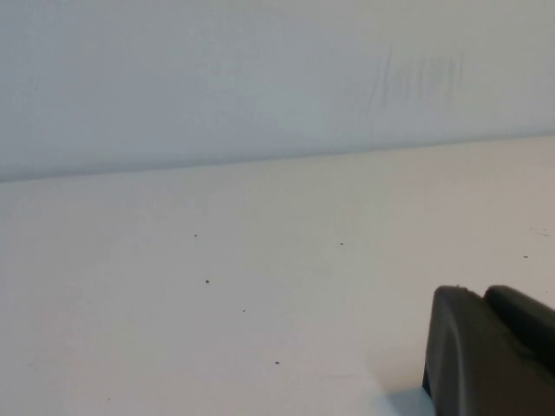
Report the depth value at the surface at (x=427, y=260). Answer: 0.506 metres
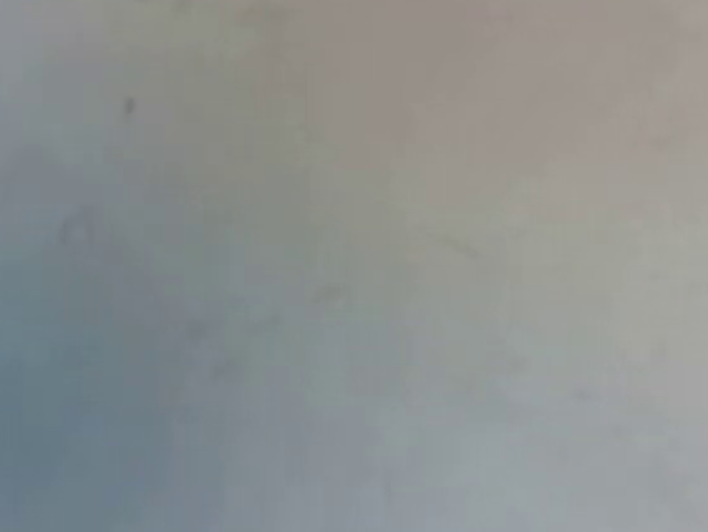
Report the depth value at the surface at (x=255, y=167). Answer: 0.296 metres
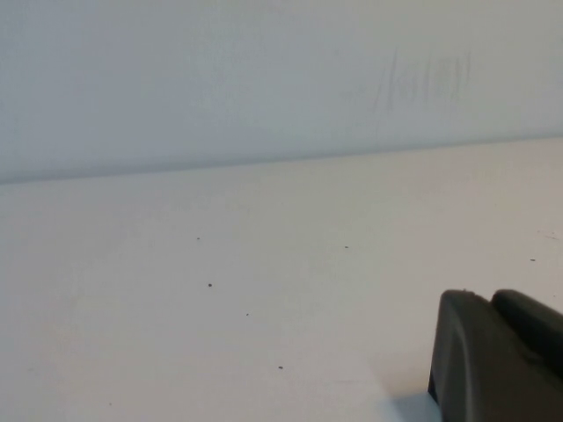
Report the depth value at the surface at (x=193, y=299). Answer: 0.452 metres
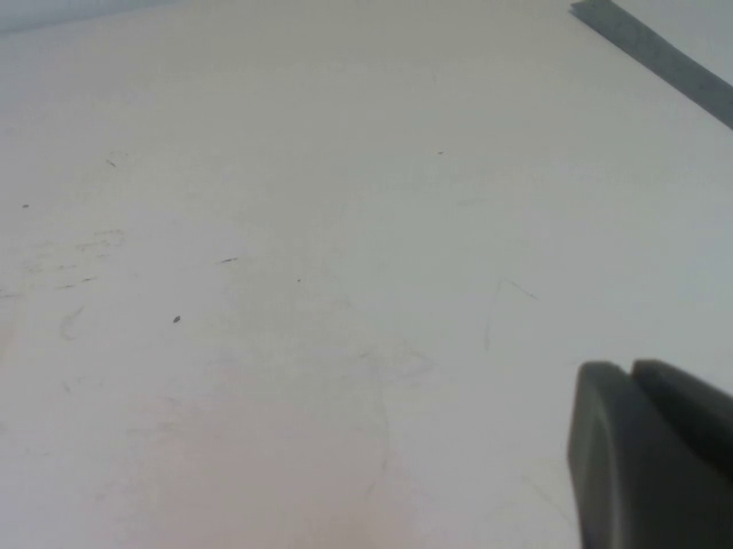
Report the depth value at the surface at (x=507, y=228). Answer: 0.363 metres
